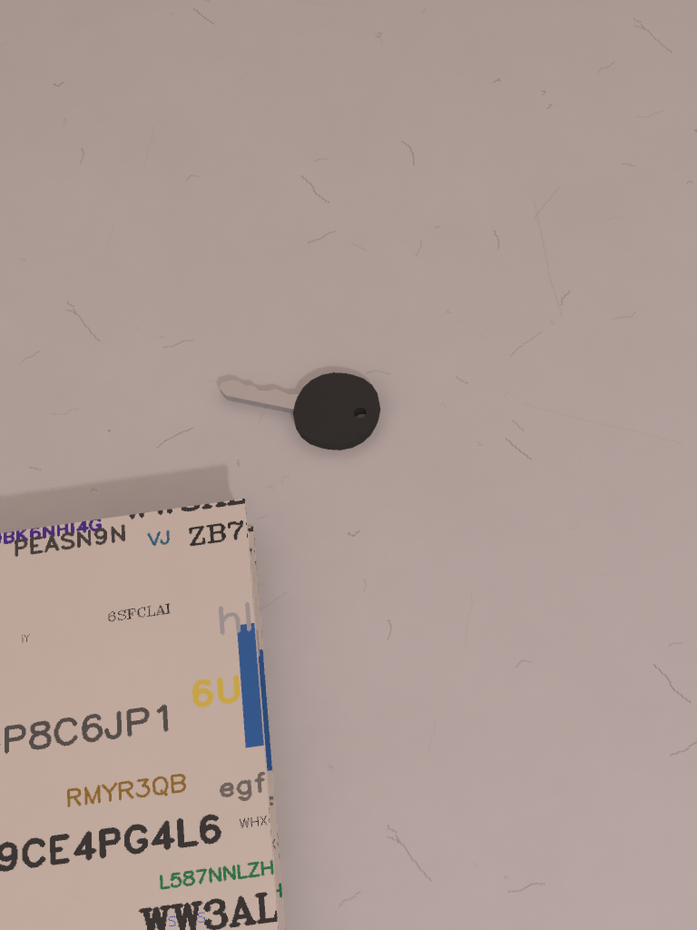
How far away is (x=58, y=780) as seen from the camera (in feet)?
2.190

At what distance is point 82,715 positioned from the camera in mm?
678

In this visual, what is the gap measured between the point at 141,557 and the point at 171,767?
71 millimetres

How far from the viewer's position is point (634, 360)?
743 mm

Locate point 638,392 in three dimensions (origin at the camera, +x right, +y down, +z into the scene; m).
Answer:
(0.091, -0.023, 0.736)

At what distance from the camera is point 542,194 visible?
78.4 cm

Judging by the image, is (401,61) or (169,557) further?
(401,61)

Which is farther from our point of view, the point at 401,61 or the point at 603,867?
the point at 401,61

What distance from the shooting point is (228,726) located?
2.199 ft

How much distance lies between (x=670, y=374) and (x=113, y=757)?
214 mm

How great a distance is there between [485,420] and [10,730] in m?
0.178

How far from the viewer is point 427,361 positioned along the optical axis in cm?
75.2

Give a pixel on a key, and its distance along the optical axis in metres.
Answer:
(319, 408), 0.743 metres

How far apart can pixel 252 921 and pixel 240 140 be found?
295mm

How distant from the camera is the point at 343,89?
82.0cm

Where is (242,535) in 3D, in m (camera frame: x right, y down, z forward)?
(-0.032, 0.021, 0.704)

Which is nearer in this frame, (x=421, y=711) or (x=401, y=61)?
(x=421, y=711)

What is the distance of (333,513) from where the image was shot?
2.380ft
